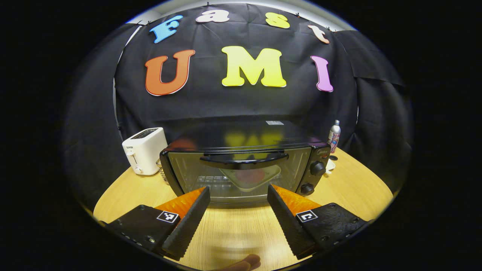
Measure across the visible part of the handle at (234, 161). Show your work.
Actual span: about 12.2 cm
Edges: (201, 162), (285, 160)
Span in pixels = sqrt((285 - 201)^2 + (162 - 160)^2) = 84 px
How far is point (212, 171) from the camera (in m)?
0.191
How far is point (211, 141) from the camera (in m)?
0.206
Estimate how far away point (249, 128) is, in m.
0.281
